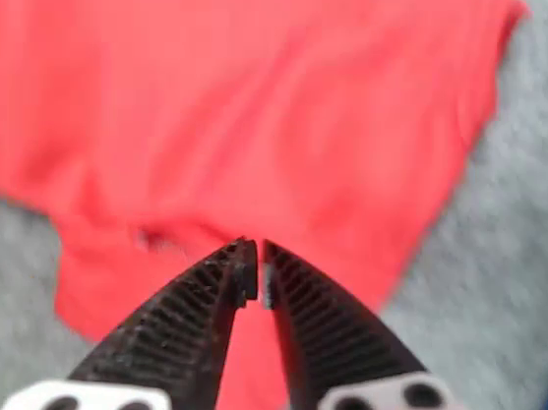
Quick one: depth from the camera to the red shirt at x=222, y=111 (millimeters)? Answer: The red shirt at x=222, y=111 sits about 189 mm away.
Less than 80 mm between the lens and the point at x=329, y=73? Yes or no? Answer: No
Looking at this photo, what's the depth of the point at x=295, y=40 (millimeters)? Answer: The camera is 184 mm from the point at x=295, y=40.
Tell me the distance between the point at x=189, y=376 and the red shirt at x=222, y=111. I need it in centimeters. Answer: I'd say 12.7 cm.
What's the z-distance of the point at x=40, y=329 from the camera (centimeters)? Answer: 20.6 cm.
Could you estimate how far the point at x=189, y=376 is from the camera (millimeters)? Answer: About 84 mm from the camera.
